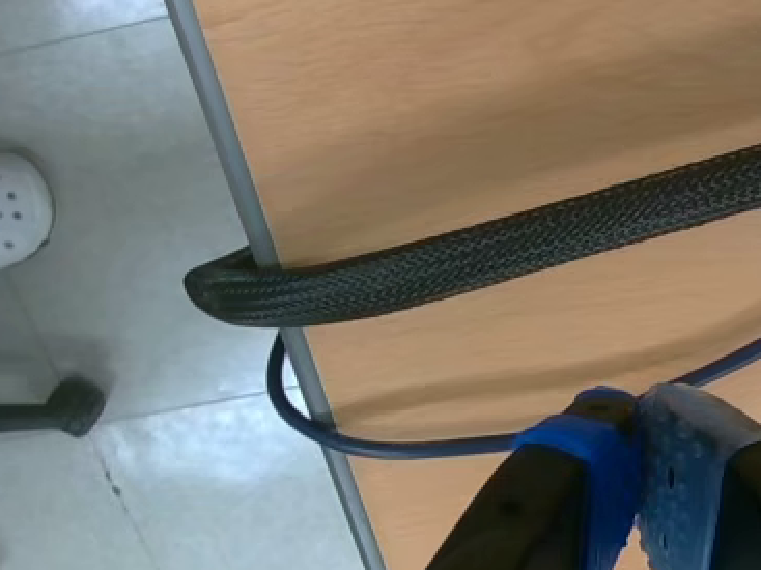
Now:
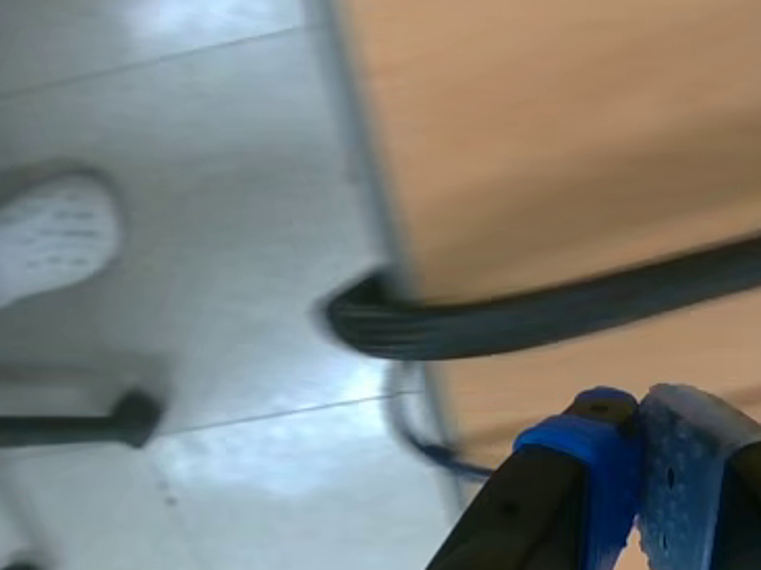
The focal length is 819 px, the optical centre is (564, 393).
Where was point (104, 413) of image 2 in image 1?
[42, 401]
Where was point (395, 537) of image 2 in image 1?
[346, 523]
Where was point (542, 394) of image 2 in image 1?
[412, 362]
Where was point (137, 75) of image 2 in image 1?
[64, 50]
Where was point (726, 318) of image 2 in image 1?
[600, 279]
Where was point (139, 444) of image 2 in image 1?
[79, 432]
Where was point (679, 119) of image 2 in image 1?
[536, 68]
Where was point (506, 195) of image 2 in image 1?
[362, 151]
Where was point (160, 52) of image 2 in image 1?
[87, 26]
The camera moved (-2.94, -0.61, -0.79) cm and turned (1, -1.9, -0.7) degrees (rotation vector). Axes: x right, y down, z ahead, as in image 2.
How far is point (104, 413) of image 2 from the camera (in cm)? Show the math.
Same point in image 1: (42, 401)
Lens distortion: small
With the camera's turn undone = (42, 401) rotated by (-1, 1.9, 0.7) degrees = (79, 409)
Parallax in x = 79 - 104 = -25 px
Pixels from centre = 79 - 564 = -485 px
Depth = (focal length × move right - pixels from centre × move ahead) / parallax = (819 × (-2.94) - (-485) × (-0.79)) / (-25) = (-2407.86 - 383.15) / (-25) = -2791.01 / (-25) = 111.6 cm
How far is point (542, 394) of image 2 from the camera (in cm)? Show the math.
Same point in image 1: (412, 362)
Lens distortion: small
With the camera's turn undone = (412, 362) rotated by (-1, 1.9, 0.7) degrees = (440, 375)
Parallax in x = 440 - 542 = -102 px
Pixels from centre = 440 - 564 = -124 px
Depth = (focal length × move right - pixels from centre × move ahead) / parallax = (819 × (-2.94) - (-124) × (-0.79)) / (-102) = (-2407.86 - 97.96) / (-102) = -2505.82 / (-102) = 24.6 cm
